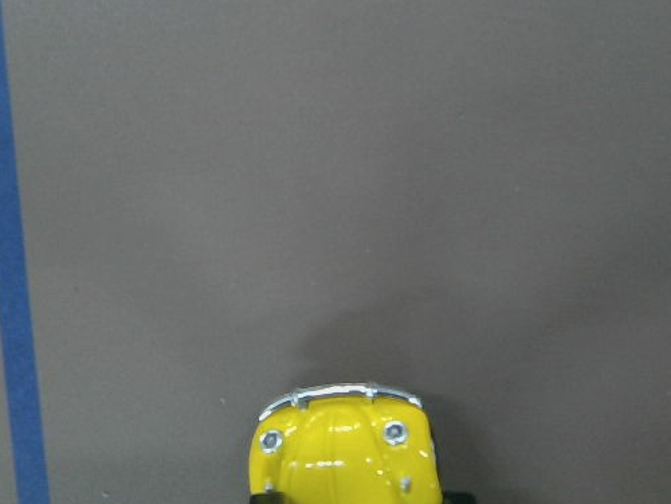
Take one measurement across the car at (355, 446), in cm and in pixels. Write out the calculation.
True span ≈ 4.3 cm
Opposite edges: (251, 446), (434, 446)
Apparent span = 434 - 251 = 183 px
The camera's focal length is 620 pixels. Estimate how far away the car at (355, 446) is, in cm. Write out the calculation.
Distance = focal length · true span / apparent span = 620 · 4.3 / 183 = 14.6 cm
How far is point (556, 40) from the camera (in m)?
0.16
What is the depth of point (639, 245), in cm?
16.6
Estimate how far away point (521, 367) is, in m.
0.17
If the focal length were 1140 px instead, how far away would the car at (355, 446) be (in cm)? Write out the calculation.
Distance = focal length · true span / apparent span = 1140 · 4.3 / 183 = 26.8 cm
